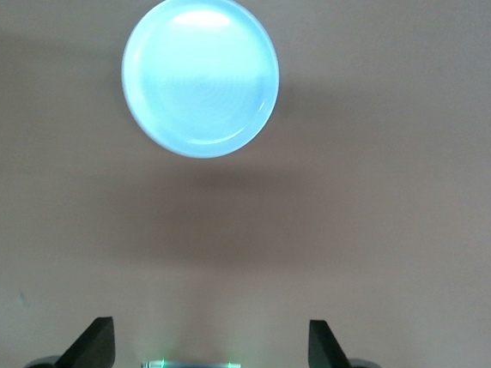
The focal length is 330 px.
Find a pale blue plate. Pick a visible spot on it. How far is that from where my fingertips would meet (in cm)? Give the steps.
Where the fingertips would meet: at (214, 328), depth ~ 16.4 cm
Pale blue plate: at (201, 77), depth ~ 40.8 cm
Forward = object depth - fingertip depth = 40.8 - 16.4 = 24.4 cm
Right of the fingertips ~ -3.3 cm
Down from the fingertips ~ -22.0 cm
Distance = sqrt(forward**2 + right**2 + down**2) = sqrt(24.4**2 + (-3.3)**2 + (-22.0)**2) = 33.0 cm
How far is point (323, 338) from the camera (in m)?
0.128
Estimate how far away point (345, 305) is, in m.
0.591
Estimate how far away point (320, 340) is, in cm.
12.7
